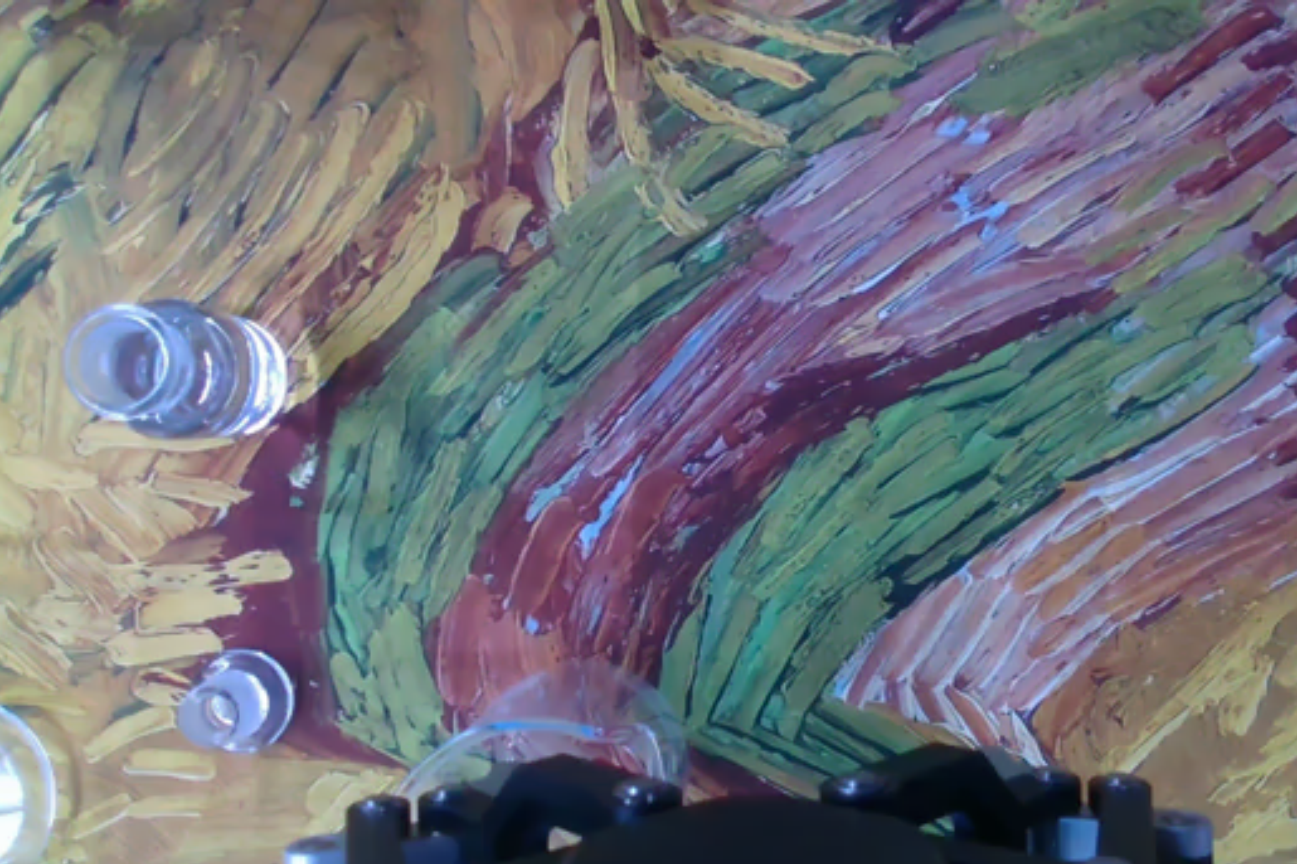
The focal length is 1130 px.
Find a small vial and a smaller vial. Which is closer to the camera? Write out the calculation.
Small vial: pixel (172, 366), depth ≈ 35.1 cm
Smaller vial: pixel (235, 714), depth ≈ 40.7 cm
Compare the depths: 35.1 < 40.7
Answer: small vial
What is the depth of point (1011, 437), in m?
0.43
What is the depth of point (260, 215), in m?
0.42
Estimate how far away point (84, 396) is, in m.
0.35
